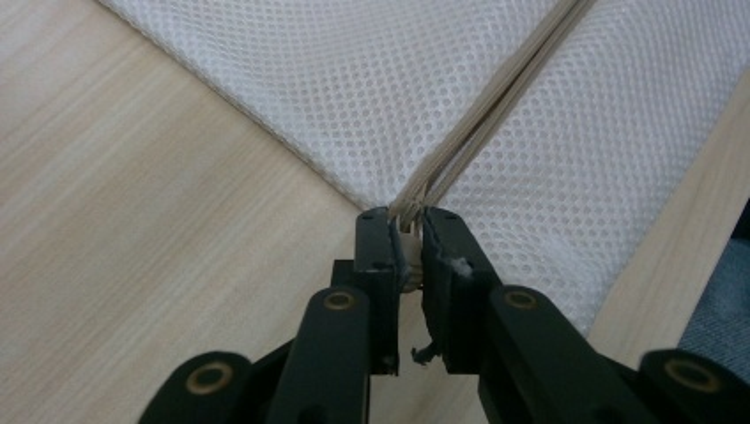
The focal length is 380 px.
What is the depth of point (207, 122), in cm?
14.8
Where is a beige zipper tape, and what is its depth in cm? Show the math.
Pixel: (446, 163)
Opposite edges: (478, 99), (503, 120)
Apparent span = sqrt((503 - 478)**2 + (120 - 99)**2) = 33 px
Real span ~ 1.2 cm
Depth = focal length * real span / apparent span = 380 * 1.2 / 33 = 13.8 cm
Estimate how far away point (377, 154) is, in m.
0.14
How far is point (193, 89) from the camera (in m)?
0.15
